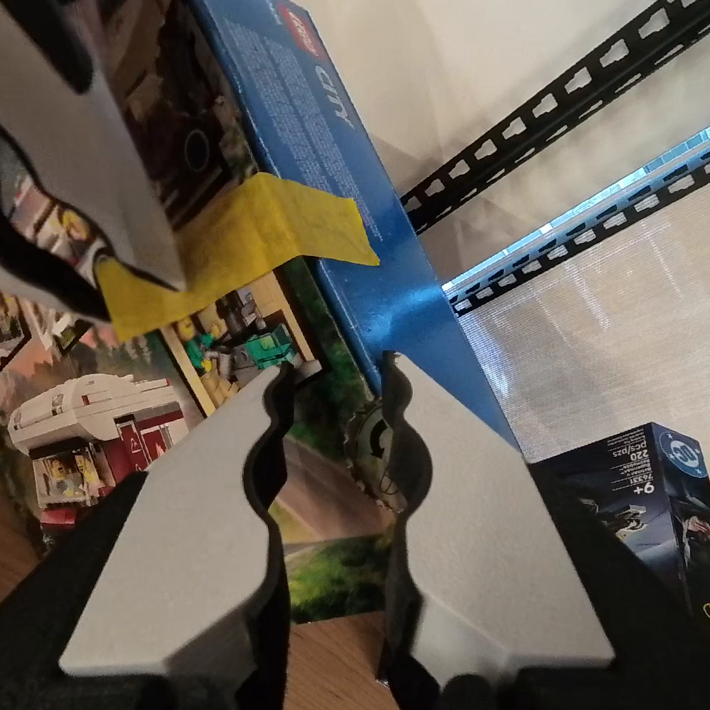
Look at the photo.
[INFO] the surface at (699, 556) z-depth: 12.8 inches
[INFO] the surface at (696, 395) z-depth: 24.7 inches
[INFO] the surface at (632, 294) z-depth: 22.8 inches
[INFO] the surface at (383, 93) z-depth: 20.9 inches
[INFO] the surface at (252, 80) z-depth: 6.5 inches
[INFO] the surface at (622, 468) z-depth: 15.8 inches
[INFO] measured depth of the surface at (243, 238): 6.1 inches
